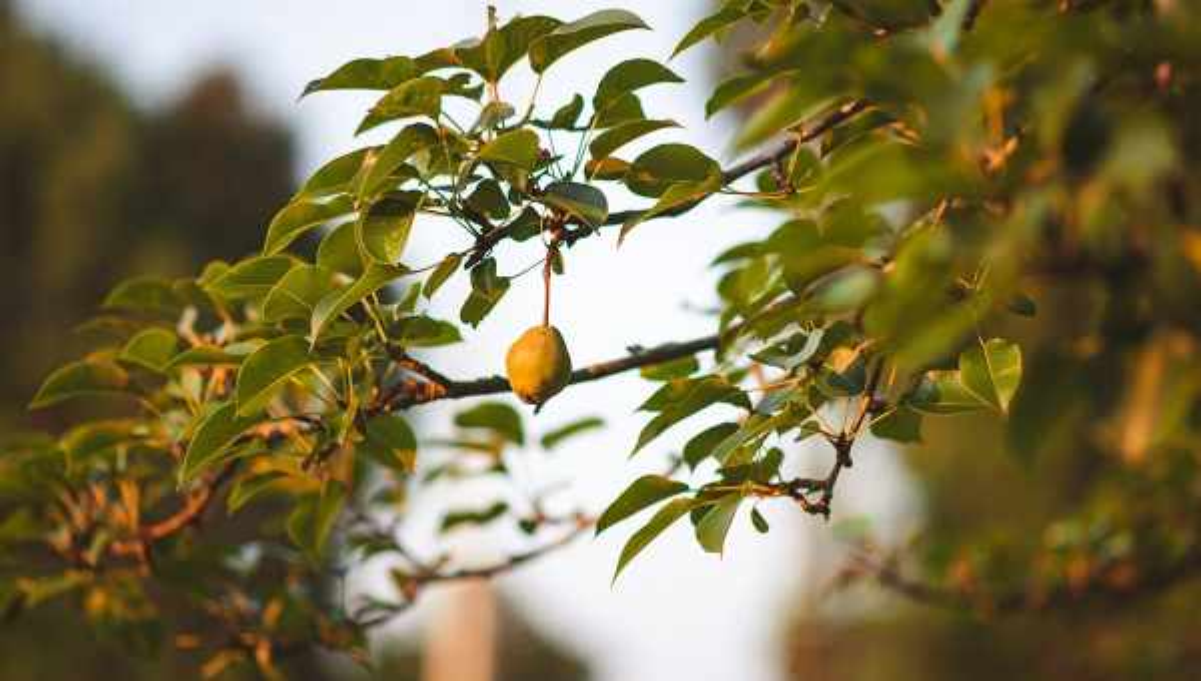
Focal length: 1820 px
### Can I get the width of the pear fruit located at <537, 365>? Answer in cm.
about 3.2 centimeters

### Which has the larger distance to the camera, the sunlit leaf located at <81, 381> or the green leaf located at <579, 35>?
the sunlit leaf

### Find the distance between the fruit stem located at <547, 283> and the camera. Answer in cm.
about 88.2 centimeters

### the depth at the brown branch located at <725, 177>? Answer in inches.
about 33.8 inches

